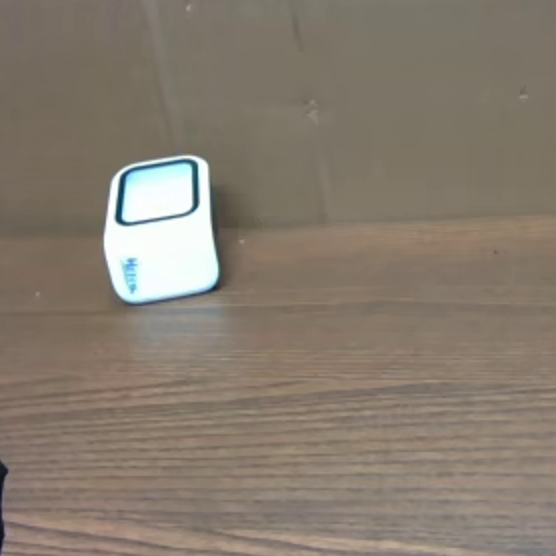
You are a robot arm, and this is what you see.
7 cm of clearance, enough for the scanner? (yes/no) no
